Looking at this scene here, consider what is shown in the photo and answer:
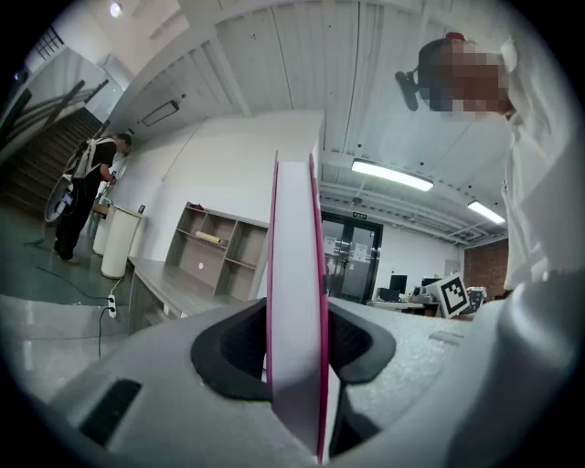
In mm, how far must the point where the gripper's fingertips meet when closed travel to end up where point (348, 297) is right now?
3734

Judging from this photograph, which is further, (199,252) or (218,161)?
(218,161)

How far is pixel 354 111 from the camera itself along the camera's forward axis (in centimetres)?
121.3

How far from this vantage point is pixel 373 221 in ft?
11.517

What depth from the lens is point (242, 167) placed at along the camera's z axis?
1223mm

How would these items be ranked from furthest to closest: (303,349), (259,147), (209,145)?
(209,145) > (259,147) > (303,349)

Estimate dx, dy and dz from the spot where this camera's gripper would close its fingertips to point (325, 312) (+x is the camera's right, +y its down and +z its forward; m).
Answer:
(0.014, -0.002, -0.030)

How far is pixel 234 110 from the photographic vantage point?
58.91 inches

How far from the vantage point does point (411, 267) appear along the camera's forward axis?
2.953 metres

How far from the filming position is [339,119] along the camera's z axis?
138.3cm

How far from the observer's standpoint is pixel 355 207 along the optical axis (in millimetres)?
3279

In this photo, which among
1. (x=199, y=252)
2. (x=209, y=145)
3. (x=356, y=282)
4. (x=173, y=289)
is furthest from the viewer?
(x=356, y=282)

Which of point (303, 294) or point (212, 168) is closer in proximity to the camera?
point (303, 294)

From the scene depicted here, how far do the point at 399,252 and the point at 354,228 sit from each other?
4.653ft

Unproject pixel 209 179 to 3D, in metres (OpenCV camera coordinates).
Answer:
(-0.854, -0.557, 1.258)

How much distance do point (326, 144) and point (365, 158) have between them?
64.2cm

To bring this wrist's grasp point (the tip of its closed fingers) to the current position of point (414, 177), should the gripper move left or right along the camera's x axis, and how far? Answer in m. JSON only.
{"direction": "right", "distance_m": 1.534}

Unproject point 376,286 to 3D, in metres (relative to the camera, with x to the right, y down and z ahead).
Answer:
(2.108, 1.345, 3.020)

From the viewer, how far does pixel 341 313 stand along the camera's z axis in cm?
7.3

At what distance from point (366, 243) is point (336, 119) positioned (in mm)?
3053

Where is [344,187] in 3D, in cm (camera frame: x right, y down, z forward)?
(102.2, -88.9, 253.8)

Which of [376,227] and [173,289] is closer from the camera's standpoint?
[173,289]

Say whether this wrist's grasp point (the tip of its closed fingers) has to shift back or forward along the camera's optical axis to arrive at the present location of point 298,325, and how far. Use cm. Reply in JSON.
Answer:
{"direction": "back", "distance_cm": 3.2}

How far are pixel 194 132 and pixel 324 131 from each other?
2.024 meters

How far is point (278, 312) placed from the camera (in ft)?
0.272

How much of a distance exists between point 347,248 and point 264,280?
10.133ft

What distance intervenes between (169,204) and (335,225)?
3579 millimetres
